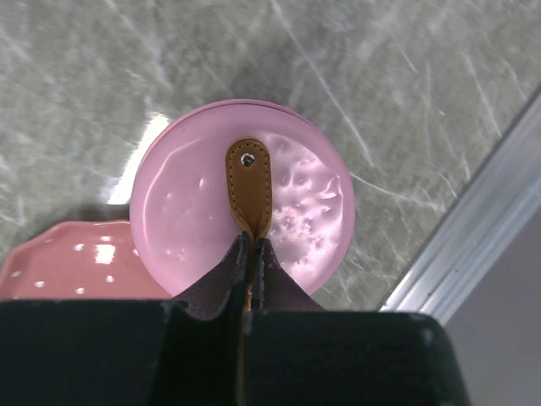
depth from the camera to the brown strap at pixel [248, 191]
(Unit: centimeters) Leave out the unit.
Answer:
14.6
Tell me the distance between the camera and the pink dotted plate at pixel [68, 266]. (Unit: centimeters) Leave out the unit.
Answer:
29.6
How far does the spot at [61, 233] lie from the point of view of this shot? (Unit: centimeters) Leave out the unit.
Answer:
27.9
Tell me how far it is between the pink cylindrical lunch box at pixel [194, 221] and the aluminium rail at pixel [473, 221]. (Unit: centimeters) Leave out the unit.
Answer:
33.6
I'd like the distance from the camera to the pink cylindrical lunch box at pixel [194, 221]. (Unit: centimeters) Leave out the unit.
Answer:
15.0
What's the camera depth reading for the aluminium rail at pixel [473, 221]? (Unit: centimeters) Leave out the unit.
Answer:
36.3
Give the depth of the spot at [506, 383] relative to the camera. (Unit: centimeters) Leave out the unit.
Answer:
45.3
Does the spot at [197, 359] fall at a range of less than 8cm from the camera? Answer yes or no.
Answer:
Yes
